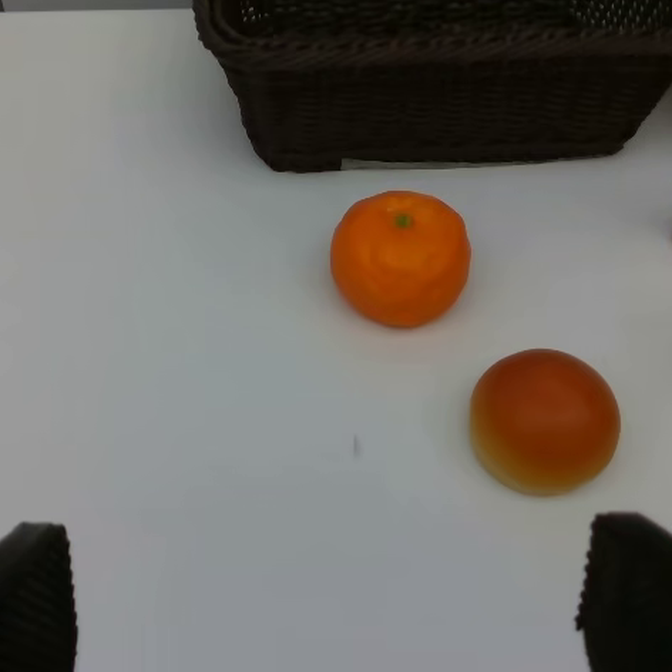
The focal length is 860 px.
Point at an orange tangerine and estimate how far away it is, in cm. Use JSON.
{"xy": [402, 258], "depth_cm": 41.1}
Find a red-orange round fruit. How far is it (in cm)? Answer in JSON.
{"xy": [547, 420], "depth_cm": 35.5}
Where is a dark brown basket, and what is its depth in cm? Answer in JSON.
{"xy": [452, 97], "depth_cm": 45.7}
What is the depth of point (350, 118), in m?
0.47
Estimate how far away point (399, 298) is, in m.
0.41
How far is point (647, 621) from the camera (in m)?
0.10
